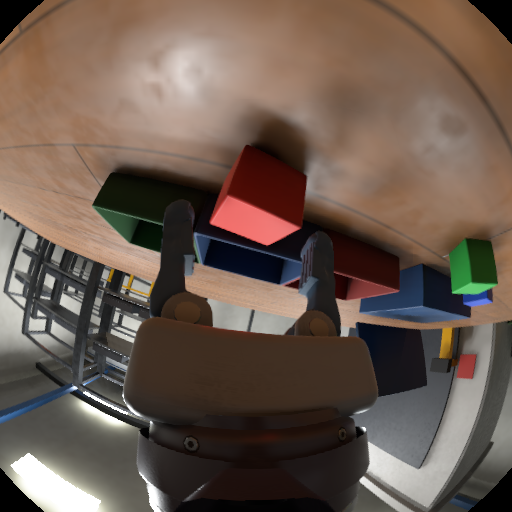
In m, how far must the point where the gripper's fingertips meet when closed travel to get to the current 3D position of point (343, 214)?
0.096

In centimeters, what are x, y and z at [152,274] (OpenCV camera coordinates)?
(-59.5, 10.6, 104.3)

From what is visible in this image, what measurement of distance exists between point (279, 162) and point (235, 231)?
0.058 m

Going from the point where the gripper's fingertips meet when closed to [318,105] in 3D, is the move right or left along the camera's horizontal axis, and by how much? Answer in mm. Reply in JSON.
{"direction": "right", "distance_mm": 35}

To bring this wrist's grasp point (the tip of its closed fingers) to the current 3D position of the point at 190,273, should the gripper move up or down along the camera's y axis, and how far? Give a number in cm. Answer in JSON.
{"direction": "down", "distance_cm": 2.5}

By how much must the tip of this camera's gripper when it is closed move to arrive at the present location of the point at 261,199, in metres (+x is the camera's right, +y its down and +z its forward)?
(0.006, -0.016, -0.011)

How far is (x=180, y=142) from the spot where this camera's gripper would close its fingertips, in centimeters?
8.5

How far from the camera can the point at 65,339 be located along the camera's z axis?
4.728m

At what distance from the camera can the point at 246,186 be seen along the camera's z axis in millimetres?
109

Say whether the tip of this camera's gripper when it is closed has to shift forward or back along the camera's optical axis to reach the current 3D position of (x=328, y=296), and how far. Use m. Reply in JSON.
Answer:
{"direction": "back", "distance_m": 0.032}

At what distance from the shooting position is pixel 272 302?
0.917 meters

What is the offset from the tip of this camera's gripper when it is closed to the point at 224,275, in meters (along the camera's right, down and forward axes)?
(-0.085, 0.071, 0.425)

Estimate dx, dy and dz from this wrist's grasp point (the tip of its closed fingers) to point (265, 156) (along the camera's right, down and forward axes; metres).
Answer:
(0.009, -0.049, -0.002)

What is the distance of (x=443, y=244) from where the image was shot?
0.501 feet

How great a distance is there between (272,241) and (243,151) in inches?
2.66

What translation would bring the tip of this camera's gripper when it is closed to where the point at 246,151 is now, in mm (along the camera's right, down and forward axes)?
(-3, -49, -8)

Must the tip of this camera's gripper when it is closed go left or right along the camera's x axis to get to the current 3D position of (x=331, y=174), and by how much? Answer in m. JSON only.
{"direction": "right", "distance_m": 0.056}

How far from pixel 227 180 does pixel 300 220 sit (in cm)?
5.7

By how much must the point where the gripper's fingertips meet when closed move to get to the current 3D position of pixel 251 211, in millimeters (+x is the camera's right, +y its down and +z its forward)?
(0, -9, -8)

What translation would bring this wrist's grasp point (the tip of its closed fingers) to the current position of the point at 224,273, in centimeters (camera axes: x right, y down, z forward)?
(-8.0, 6.3, 40.0)
